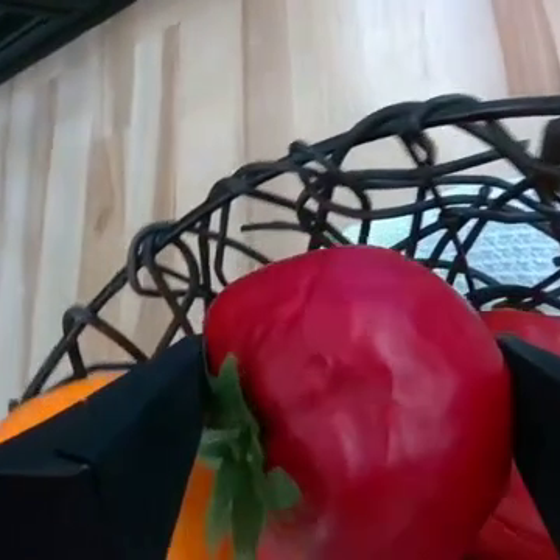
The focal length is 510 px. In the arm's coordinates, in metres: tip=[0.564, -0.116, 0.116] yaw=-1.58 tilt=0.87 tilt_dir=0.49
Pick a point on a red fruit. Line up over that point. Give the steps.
Red fruit: at (355, 388)
Where the gripper would land: (365, 369)
Gap right in the picture ~ 0.009 m
Gap up in the picture ~ -0.008 m
Picture right, in the arm's axes = (cos(yaw), sin(yaw)) = (cos(-1.58), sin(-1.58)) = (-0.009, -1.000)
Picture up, in the arm's axes = (-sin(yaw), cos(yaw)) = (1.000, -0.009)
Move = gap right * picture right + gap up * picture up = 0.009 * (-0.009, -1.000) + (-0.008) * (1.000, -0.009) = (-0.008, -0.009) m
Goal = tip + move = (0.564, -0.116) + (-0.008, -0.009) = (0.556, -0.125) m
Distance to move = sqrt((-0.008)**2 + (-0.009)**2) = 0.012 m
Lined up to begin with (within 0.02 m)? 0.012 < 0.02, so yes
